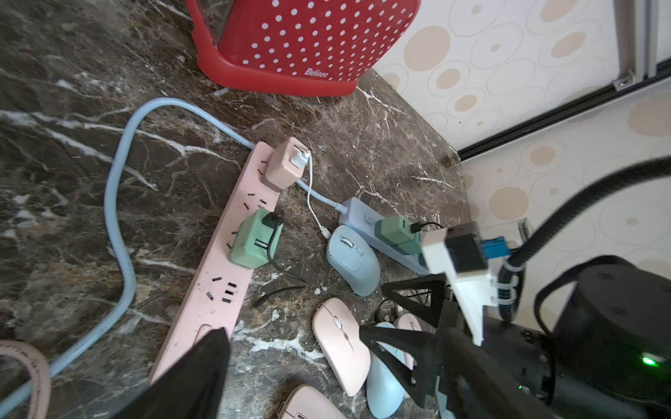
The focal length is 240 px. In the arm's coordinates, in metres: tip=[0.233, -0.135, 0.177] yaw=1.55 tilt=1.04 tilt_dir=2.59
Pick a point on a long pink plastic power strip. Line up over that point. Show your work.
Long pink plastic power strip: at (221, 287)
Where the gripper would land: (212, 322)
Error right in the picture: about -0.006 m, ignoring height (the point only appears right of the landing spot because of the viewpoint)
Error up in the picture: about 0.028 m
Picture right, in the arm's axes = (cos(yaw), sin(yaw)) = (cos(1.55), sin(1.55)) = (0.021, 1.000)
Picture up, in the arm's axes = (-sin(yaw), cos(yaw)) = (-1.000, 0.021)
Move = error right * picture right + error up * picture up = -0.006 * (0.021, 1.000) + 0.028 * (-1.000, 0.021) = (-0.028, -0.005) m
Target = tip + move = (0.233, -0.135) + (-0.028, -0.005) = (0.205, -0.140) m
Length of the move = sqrt((-0.028)^2 + (-0.005)^2) = 0.028 m
Lined up before moving (within 0.02 m)? 0.028 >= 0.02, so no
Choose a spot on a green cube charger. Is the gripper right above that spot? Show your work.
Green cube charger: at (254, 241)
Where the gripper would land: (212, 322)
Error right in the picture: about 0.002 m
Error up in the picture: about 0.058 m
Picture right, in the arm's axes = (cos(yaw), sin(yaw)) = (cos(1.55), sin(1.55)) = (0.021, 1.000)
Picture up, in the arm's axes = (-sin(yaw), cos(yaw)) = (-1.000, 0.021)
Move = error right * picture right + error up * picture up = 0.002 * (0.021, 1.000) + 0.058 * (-1.000, 0.021) = (-0.058, 0.003) m
Target = tip + move = (0.233, -0.135) + (-0.058, 0.003) = (0.175, -0.132) m
Length of the move = sqrt((-0.058)^2 + 0.003^2) = 0.058 m
Lined up (within 0.02 m)? 0.058 >= 0.02, so no
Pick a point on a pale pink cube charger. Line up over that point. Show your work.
Pale pink cube charger: at (285, 168)
Where the gripper would land: (212, 322)
Error right in the picture: about 0.025 m
Error up in the picture: about 0.132 m
Picture right, in the arm's axes = (cos(yaw), sin(yaw)) = (cos(1.55), sin(1.55)) = (0.021, 1.000)
Picture up, in the arm's axes = (-sin(yaw), cos(yaw)) = (-1.000, 0.021)
Move = error right * picture right + error up * picture up = 0.025 * (0.021, 1.000) + 0.132 * (-1.000, 0.021) = (-0.131, 0.028) m
Target = tip + move = (0.233, -0.135) + (-0.131, 0.028) = (0.102, -0.107) m
Length of the move = sqrt((-0.131)^2 + 0.028^2) = 0.134 m
Lined up before moving (within 0.02 m)? 0.134 >= 0.02, so no
